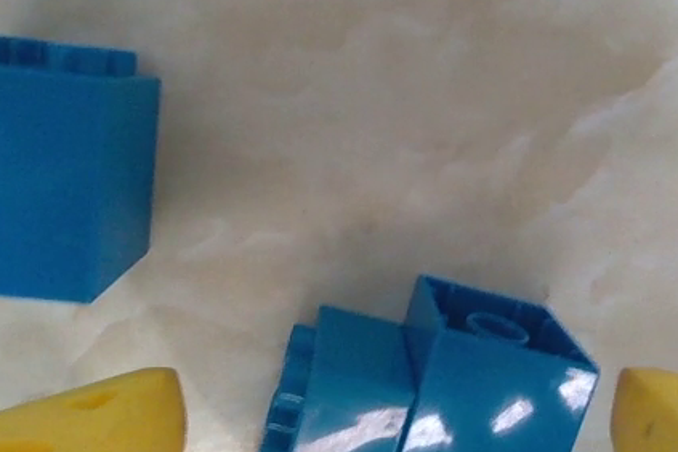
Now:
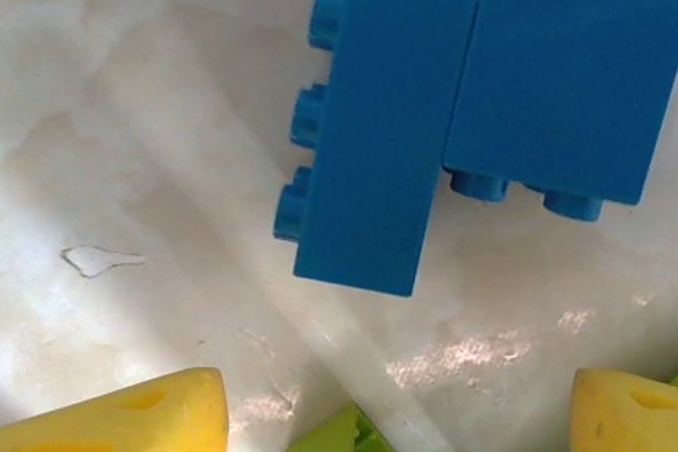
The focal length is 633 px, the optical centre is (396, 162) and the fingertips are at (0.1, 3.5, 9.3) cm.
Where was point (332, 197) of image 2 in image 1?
out of view
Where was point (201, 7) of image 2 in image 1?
[179, 310]
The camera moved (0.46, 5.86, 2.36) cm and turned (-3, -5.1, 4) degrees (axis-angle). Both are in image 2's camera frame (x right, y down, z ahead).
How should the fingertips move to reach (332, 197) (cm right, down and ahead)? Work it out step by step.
Match in image 1: out of view, so can't triangulate
Depth: about 9.7 cm
Right of the camera = (x - centre x) * depth / focal length = (332 - 396) * 9.7 / 633 = -1.0 cm
Down from the camera = (y - centre y) * depth / focal length = (197 - 162) * 9.7 / 633 = 0.5 cm
From the fingertips = (right, down, depth) - fingertips = (-1.0, 0.5, 9.7) - (0.1, 3.5, 9.3) = (-1.1, -3.0, 0.4) cm
Is that point where the fingertips would close? no
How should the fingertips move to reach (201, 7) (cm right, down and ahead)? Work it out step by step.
Match in image 1: (179, 310)
Lens distortion: small
Corrected for the turn = (179, 310) rotated by (3, 5.1, -4) degrees = (251, 284)
Shift in y = 284 - 7 = 277 px
Pixels from centre = 284 - 162 = 122 px
Depth = (focal length * move down - pixels from centre * move ahead) / shift = (633 * 5.86 - 122 * 2.36) / 277 = (3709.38 - 287.92) / 277 = 3421.46 / 277 = 12.4 cm
Right of the camera = (x - centre x) * depth / focal length = (201 - 396) * 12.4 / 633 = -3.8 cm
Down from the camera = (y - centre y) * depth / focal length = (7 - 162) * 12.4 / 633 = -3.0 cm
From the fingertips = (right, down, depth) - fingertips = (-3.8, -3.0, 12.4) - (0.1, 3.5, 9.3) = (-3.9, -6.5, 3.1) cm
Is that point where the fingertips would close? no
